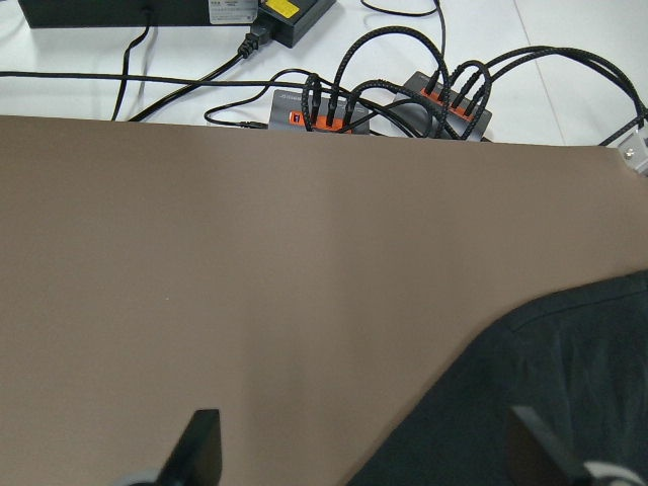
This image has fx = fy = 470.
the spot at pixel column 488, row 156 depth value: 14 inches
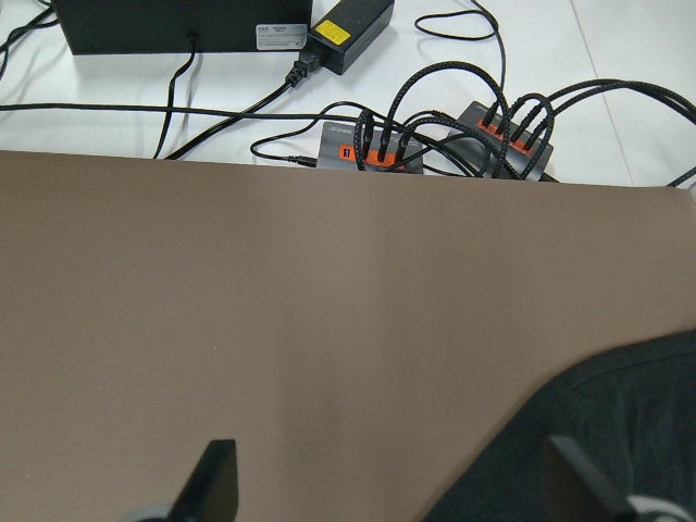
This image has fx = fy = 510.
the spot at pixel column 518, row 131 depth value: 17 inches
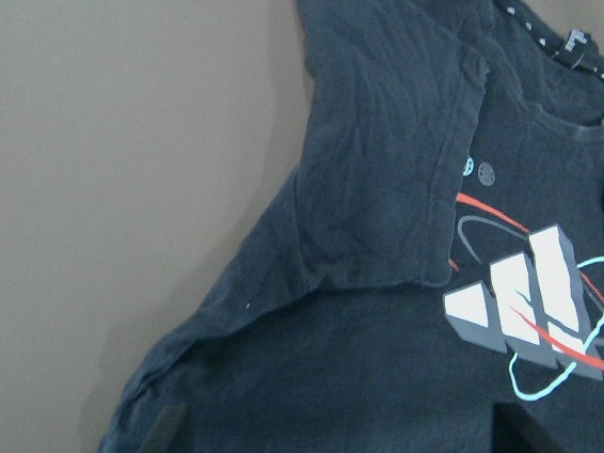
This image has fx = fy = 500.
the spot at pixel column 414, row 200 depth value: 15 inches
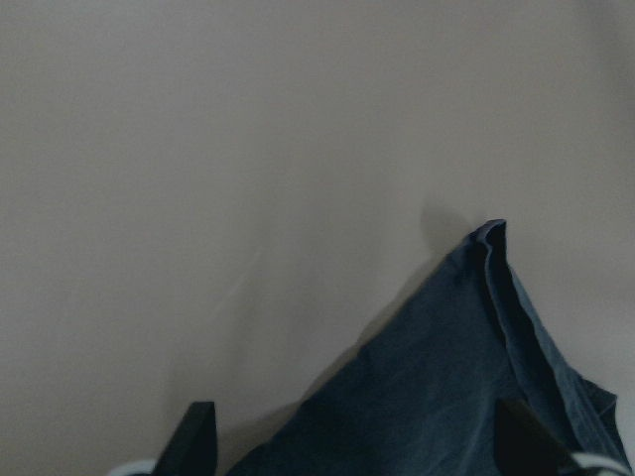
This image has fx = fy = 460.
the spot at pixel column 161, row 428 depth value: 9 inches
